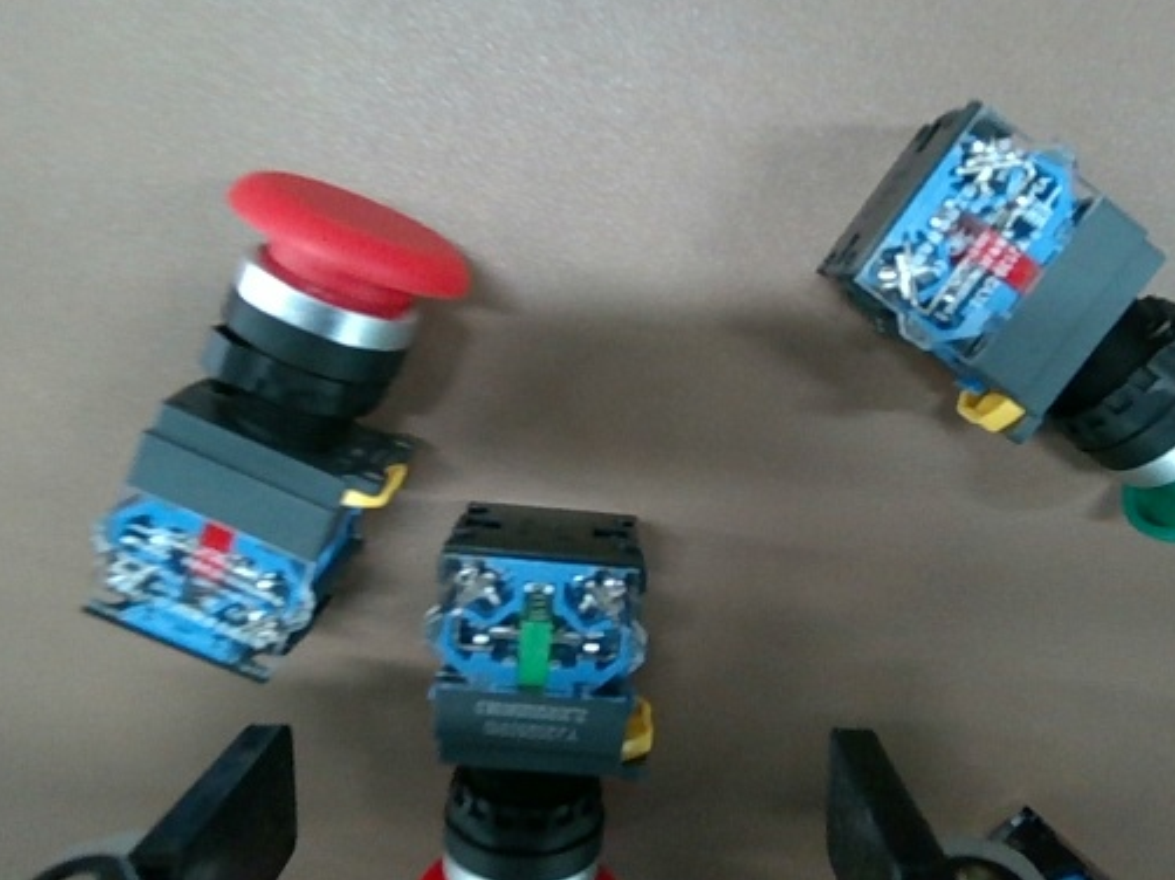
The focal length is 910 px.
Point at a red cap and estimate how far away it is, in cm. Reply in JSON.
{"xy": [340, 244], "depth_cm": 13.6}
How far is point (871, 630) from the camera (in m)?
0.18
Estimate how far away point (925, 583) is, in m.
0.18
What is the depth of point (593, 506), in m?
0.18
